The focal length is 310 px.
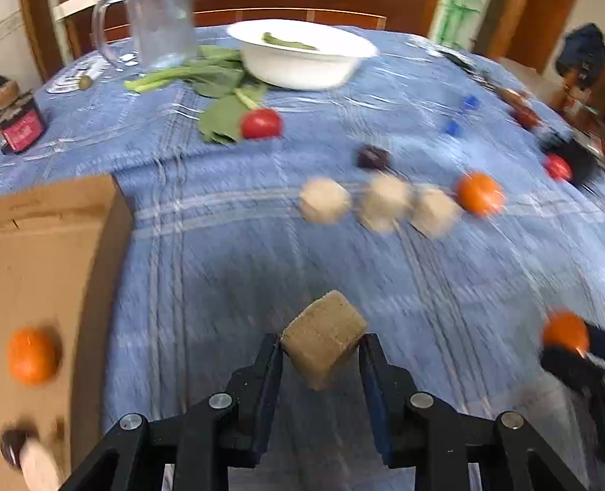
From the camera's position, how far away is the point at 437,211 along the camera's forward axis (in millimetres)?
177

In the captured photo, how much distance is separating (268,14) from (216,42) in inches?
17.92

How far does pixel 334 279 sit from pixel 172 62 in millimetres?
318

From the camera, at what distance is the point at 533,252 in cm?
18.6

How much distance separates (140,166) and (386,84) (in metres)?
0.274

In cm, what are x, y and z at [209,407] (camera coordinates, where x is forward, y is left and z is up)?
(7.0, 2.5, -4.3)

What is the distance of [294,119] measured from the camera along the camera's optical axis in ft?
0.825

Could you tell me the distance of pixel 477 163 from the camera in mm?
235

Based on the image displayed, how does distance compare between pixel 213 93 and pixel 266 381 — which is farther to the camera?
pixel 213 93

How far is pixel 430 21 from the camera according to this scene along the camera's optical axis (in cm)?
65.0

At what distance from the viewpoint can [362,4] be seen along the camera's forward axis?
632 mm

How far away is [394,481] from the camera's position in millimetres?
107

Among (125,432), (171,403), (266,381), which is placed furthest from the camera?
(171,403)

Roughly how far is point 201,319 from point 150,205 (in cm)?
9.2

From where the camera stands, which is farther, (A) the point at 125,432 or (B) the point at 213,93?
(B) the point at 213,93

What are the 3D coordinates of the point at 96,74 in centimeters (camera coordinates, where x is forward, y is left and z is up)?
(32.7, 31.5, 26.1)

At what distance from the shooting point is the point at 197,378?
0.434 feet
